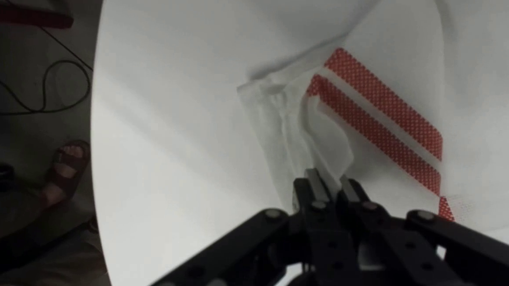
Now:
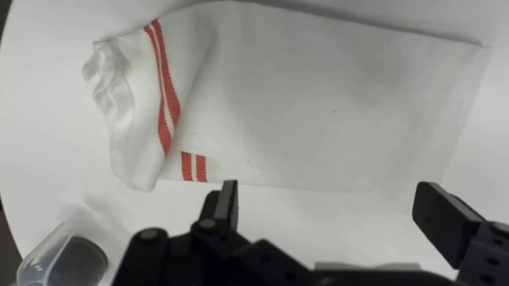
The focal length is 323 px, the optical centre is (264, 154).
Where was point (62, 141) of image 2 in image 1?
[189, 199]
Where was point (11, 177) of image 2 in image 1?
[132, 263]
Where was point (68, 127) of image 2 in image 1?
[194, 177]
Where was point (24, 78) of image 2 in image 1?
[133, 122]
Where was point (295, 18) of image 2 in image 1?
out of view
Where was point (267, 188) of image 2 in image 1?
out of view
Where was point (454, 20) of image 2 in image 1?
out of view
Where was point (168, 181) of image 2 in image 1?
hidden
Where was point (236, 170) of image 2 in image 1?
[462, 178]
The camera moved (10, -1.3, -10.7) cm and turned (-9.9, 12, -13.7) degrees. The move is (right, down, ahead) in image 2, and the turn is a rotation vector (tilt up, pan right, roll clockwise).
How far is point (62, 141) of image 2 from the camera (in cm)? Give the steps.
Same point in image 1: (189, 199)
Lens distortion: small
Corrected for the turn = (189, 199) rotated by (9.9, -12, 13.7) degrees = (111, 116)
Shift in x = 111 - 62 = 49 px
Pixels from centre = 111 - 264 = -153 px
Depth = (focal length * move right - pixels from centre * move ahead) / shift = (323 * 10 - (-153) * (-10.7)) / 49 = (3230 - 1637.1) / 49 = 1592.9 / 49 = 32.5 cm
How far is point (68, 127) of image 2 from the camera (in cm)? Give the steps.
Same point in image 1: (194, 177)
Lens distortion: small
Corrected for the turn = (194, 177) rotated by (9.9, -12, 13.7) degrees = (121, 94)
Shift in x = 121 - 68 = 53 px
Pixels from centre = 121 - 264 = -143 px
Depth = (focal length * move right - pixels from centre * move ahead) / shift = (323 * 10 - (-143) * (-10.7)) / 53 = (3230 - 1530.1) / 53 = 1699.9 / 53 = 32.1 cm
